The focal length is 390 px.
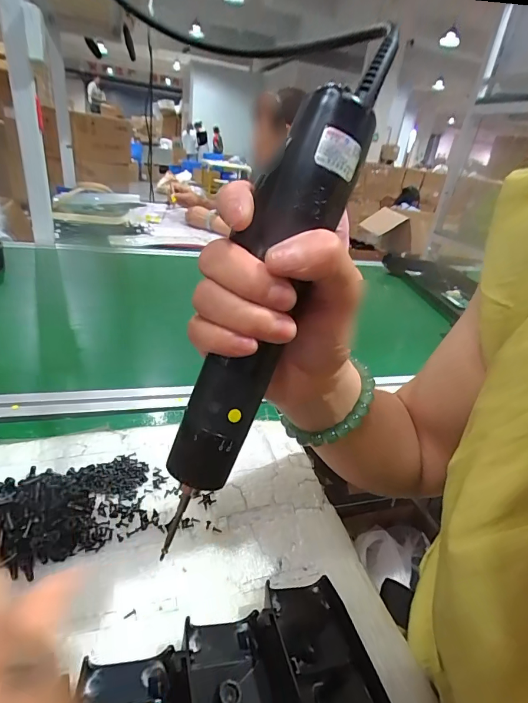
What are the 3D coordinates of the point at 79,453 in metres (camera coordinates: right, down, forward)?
(-0.163, 0.090, 0.345)

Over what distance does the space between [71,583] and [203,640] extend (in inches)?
3.69

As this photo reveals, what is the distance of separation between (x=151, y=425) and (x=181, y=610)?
189mm

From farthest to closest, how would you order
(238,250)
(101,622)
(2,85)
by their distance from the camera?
(2,85), (101,622), (238,250)

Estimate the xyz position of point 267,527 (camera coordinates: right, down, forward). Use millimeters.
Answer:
(3, 137, 301)

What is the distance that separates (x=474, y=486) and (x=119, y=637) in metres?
0.214

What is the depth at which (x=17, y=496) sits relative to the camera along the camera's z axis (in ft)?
0.923

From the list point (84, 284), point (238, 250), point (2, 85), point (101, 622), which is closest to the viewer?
point (238, 250)

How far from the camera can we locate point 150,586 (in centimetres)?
25.4

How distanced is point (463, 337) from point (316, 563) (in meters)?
0.190

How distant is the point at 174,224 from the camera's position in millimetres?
1269

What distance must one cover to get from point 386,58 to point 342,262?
0.105m

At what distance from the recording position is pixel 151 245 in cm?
101.3

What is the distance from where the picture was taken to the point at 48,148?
7.152 feet

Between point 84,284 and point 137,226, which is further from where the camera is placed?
point 137,226

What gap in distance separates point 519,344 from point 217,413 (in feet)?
0.519

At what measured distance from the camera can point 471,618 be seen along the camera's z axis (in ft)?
0.538

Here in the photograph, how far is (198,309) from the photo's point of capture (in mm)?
180

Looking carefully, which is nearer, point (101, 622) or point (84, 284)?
point (101, 622)

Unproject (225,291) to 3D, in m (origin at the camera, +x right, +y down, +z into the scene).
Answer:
(-0.017, -0.026, 0.172)

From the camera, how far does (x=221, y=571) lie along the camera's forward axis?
0.269 meters

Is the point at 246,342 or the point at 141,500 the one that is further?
the point at 141,500

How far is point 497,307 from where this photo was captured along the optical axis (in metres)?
0.229
